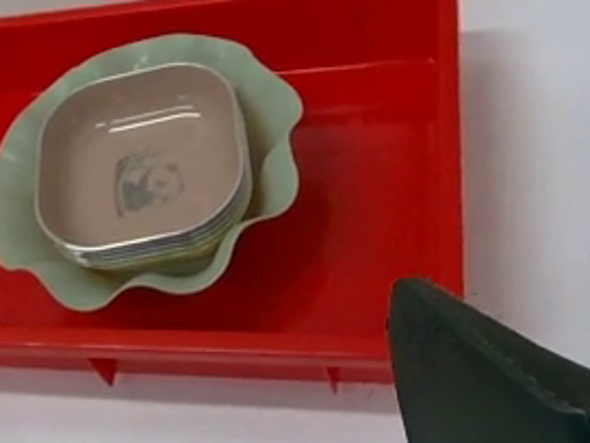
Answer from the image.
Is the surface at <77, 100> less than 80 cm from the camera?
yes
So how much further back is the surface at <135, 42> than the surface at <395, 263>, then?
9.8 cm
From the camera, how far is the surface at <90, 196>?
58.7 cm
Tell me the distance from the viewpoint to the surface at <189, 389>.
53.9 cm
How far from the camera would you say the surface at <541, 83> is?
62.0 cm
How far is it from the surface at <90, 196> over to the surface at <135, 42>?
14.2 cm
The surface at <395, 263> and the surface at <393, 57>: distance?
17.4 cm
